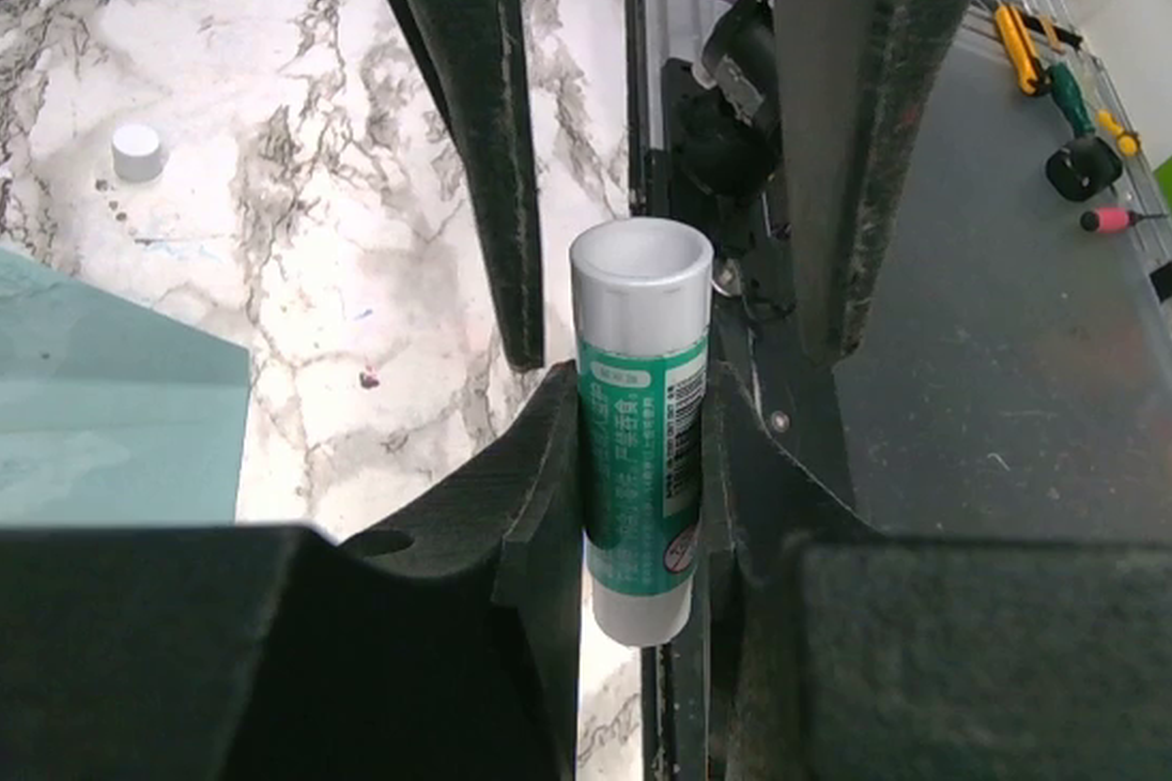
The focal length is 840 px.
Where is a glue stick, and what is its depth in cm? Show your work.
Position in the image: (640, 268)
Edge pixels: (587, 432), (698, 432)
Size in pixels = 698 - 587 = 111 px
Actual size: about 1.5 cm
Depth = focal length * actual size / size in pixels = 840 * 1.5 / 111 = 11.4 cm
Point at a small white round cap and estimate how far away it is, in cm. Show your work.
Position in the image: (135, 144)
Edge pixels: (137, 125), (137, 180)
Size in pixels = 180 - 125 = 55 px
Actual size: about 2.6 cm
Depth = focal length * actual size / size in pixels = 840 * 2.6 / 55 = 39.7 cm
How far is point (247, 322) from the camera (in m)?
0.394
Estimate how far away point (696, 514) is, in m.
0.082
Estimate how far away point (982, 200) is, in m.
0.725
